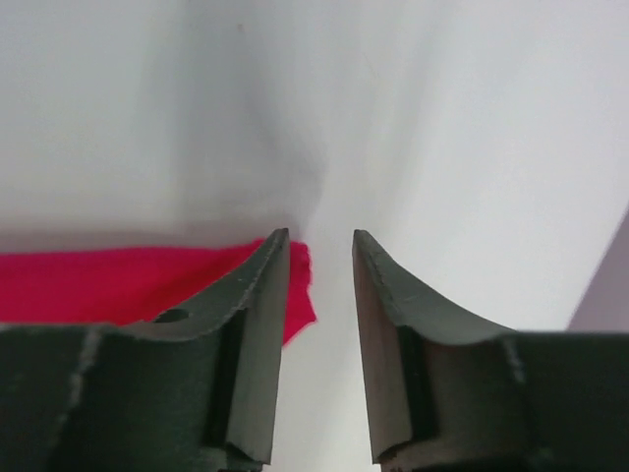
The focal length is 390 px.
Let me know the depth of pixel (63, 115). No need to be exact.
5 inches
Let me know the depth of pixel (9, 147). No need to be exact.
5 inches
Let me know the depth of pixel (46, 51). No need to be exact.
4 inches
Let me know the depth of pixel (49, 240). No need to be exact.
5 inches
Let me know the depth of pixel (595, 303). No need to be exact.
11 inches
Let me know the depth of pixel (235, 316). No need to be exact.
3 inches
